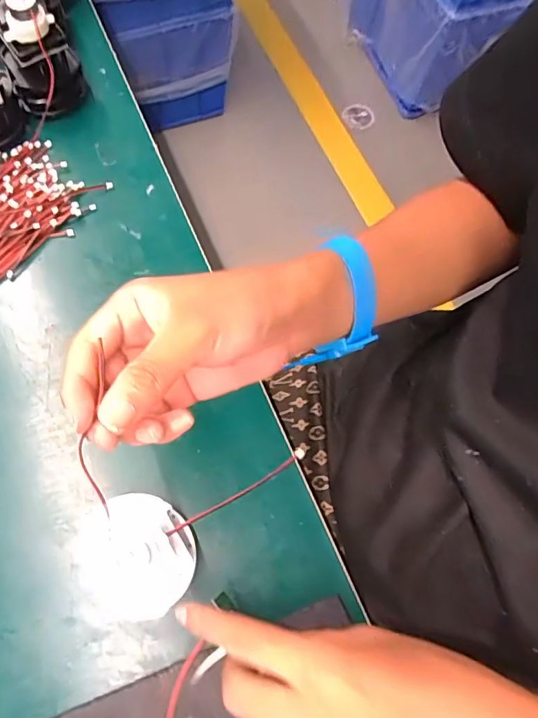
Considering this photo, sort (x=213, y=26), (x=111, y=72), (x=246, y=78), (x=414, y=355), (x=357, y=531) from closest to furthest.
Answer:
(x=357, y=531), (x=414, y=355), (x=111, y=72), (x=213, y=26), (x=246, y=78)

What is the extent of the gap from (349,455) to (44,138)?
1.272ft

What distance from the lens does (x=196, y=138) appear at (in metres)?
1.493

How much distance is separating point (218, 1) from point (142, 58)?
0.695ft

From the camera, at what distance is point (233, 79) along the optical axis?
4.887 ft

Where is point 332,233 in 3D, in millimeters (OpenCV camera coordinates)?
(185, -398, 1660)

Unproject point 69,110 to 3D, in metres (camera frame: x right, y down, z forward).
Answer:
(-0.188, -0.228, 0.437)

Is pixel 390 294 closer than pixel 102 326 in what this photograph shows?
No

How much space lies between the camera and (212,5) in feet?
3.889

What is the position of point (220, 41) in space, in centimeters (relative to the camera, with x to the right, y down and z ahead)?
(-13.9, -79.2, 127.0)

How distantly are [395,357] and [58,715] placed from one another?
35.0 cm

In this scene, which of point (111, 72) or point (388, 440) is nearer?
point (388, 440)

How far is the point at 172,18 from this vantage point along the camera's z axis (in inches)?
45.65

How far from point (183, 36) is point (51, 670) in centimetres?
135.9

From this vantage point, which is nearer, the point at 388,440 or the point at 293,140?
the point at 388,440

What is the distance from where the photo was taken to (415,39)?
1.381 meters

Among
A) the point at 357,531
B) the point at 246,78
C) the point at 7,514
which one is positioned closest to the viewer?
the point at 7,514

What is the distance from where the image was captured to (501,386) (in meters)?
0.330

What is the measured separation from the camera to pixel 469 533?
32.3 centimetres

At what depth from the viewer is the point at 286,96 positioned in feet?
5.118

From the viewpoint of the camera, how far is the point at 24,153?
1.343ft

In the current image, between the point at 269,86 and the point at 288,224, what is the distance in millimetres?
405

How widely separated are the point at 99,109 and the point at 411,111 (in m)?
1.279
